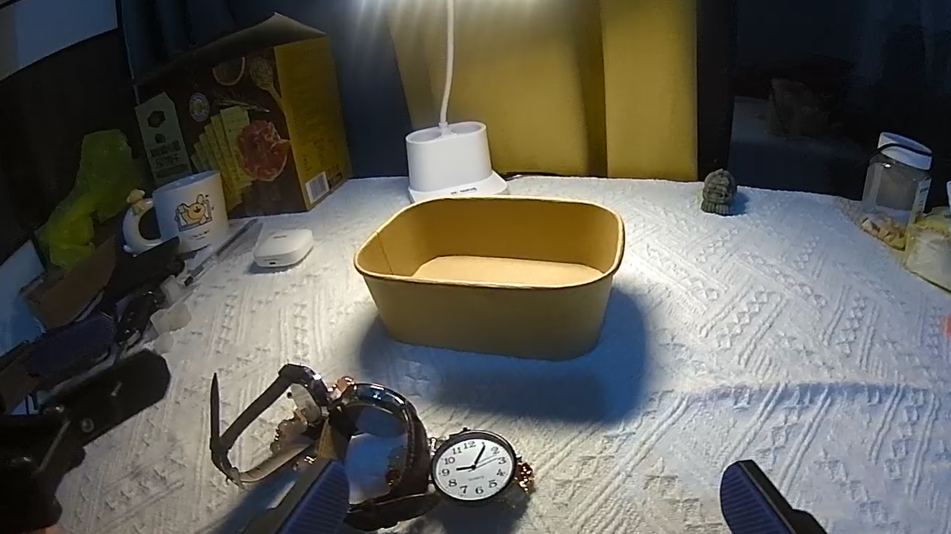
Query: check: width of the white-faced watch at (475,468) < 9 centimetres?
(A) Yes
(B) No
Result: A
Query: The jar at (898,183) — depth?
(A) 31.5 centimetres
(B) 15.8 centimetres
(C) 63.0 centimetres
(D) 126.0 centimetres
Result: A
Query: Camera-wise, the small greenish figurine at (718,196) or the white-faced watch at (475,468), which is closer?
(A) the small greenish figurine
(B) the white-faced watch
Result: B
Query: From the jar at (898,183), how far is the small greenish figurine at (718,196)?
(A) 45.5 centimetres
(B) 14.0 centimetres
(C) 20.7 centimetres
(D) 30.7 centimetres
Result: C
